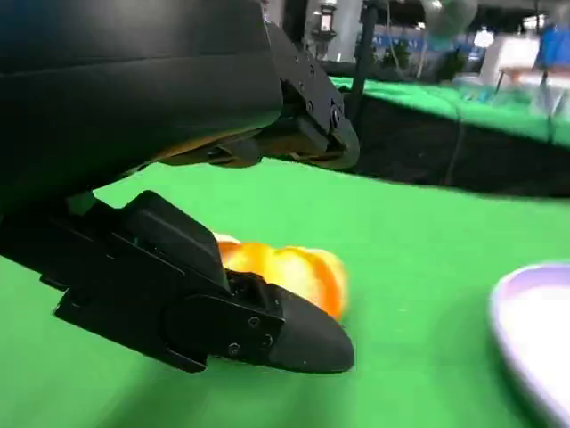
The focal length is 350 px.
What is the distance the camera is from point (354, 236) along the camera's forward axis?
1.091 feet

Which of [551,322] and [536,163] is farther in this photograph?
[536,163]

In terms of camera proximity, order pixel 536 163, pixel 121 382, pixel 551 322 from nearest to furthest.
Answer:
pixel 121 382, pixel 551 322, pixel 536 163

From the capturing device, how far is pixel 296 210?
378 mm

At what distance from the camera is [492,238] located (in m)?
0.36

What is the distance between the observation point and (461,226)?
1.240 ft

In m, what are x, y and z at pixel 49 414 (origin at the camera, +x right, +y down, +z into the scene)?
(-0.101, 0.084, 0.146)

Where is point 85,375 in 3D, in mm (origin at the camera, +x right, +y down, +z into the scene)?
(-97, 76, 165)

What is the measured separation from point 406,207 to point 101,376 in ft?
1.15

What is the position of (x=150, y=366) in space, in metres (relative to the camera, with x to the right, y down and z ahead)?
(-0.069, 0.075, 0.172)

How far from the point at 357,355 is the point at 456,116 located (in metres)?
0.67

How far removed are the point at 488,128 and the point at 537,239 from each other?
44.3cm

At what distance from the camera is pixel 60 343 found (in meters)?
0.18

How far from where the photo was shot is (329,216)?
37.3 cm

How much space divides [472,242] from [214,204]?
0.27 meters

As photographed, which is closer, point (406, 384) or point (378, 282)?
point (406, 384)

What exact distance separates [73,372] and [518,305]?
10.20 inches

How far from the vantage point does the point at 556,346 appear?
7.90 inches

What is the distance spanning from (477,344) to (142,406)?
0.19m

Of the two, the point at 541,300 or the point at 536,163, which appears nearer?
the point at 541,300

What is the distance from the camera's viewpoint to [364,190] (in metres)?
0.46

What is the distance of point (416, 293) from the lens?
256 mm

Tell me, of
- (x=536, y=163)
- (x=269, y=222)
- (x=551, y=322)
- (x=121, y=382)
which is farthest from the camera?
(x=536, y=163)
